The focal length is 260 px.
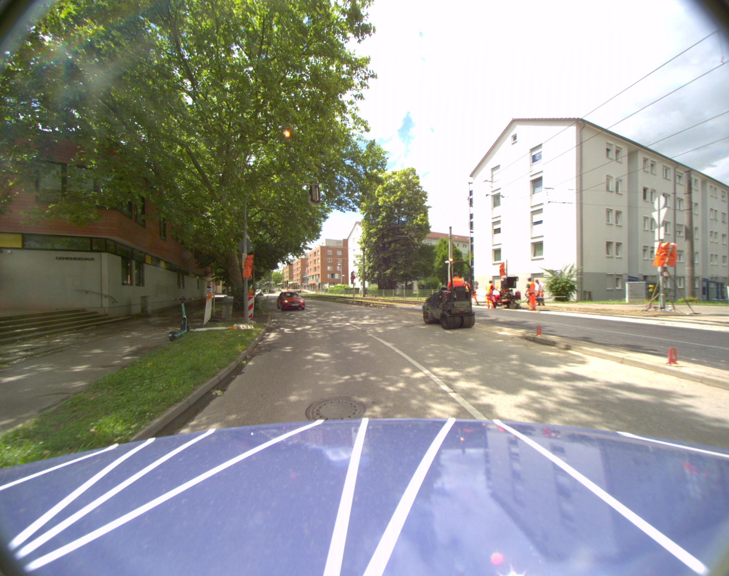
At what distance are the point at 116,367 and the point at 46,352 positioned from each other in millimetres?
3013

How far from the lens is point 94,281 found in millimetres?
12135

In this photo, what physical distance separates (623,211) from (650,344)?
23.2 metres

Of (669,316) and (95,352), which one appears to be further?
(669,316)

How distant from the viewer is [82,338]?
8.54 meters

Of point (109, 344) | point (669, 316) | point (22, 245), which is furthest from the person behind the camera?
point (22, 245)

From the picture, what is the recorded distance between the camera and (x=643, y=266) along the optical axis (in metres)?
23.9

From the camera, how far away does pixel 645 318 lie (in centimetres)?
1047

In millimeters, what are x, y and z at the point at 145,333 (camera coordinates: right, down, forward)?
(-8141, 1562, 9447)

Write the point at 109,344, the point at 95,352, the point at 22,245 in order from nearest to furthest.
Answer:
the point at 95,352 < the point at 109,344 < the point at 22,245

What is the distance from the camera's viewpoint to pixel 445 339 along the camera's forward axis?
8.07 m

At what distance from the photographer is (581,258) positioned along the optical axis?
1966 centimetres

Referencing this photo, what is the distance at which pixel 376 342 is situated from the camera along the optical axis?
26.6 feet

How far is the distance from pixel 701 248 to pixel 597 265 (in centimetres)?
2427

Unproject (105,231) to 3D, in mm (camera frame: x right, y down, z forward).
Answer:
(-12122, -2747, 11895)

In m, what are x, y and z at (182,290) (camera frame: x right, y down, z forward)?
(-19.64, -0.08, 27.36)

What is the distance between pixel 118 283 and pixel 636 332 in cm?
2222

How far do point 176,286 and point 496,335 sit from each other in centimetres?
2827

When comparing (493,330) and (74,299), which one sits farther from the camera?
(74,299)

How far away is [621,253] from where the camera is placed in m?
22.4

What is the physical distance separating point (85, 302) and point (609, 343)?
20.5 meters

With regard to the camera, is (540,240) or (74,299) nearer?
(74,299)

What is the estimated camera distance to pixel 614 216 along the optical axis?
2172cm
